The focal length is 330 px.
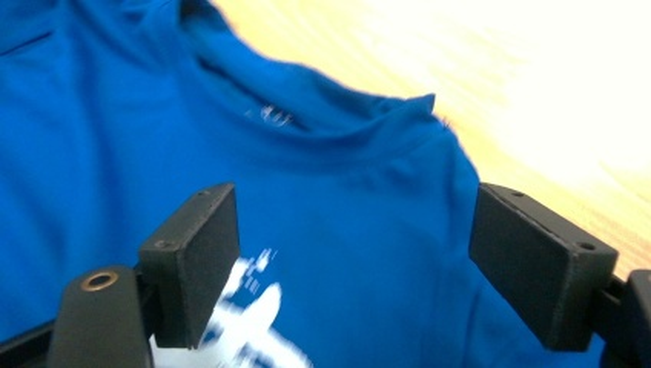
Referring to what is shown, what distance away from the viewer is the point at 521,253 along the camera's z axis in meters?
0.08

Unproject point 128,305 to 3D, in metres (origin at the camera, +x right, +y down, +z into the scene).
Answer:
(-0.032, 0.020, 0.054)

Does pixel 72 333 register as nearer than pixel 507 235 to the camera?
Yes

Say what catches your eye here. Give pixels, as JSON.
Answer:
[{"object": "shoulder seams", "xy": [450, 141]}]

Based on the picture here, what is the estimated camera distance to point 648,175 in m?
0.14

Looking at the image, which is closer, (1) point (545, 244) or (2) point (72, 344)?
(2) point (72, 344)

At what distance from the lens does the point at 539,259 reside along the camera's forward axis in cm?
7.2

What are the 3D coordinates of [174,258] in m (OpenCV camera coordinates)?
(-0.029, 0.014, 0.064)

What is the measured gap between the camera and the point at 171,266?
0.210ft

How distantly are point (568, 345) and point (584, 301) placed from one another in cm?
1.1

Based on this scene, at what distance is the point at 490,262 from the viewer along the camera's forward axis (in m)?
0.09

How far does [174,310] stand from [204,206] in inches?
0.98

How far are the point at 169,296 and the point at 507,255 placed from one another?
0.08 metres

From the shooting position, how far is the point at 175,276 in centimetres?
6.5

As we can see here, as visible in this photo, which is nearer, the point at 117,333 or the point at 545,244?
the point at 117,333

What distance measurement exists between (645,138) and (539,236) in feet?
0.45

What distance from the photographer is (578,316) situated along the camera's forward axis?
0.219 ft

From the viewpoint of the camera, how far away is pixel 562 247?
0.215ft
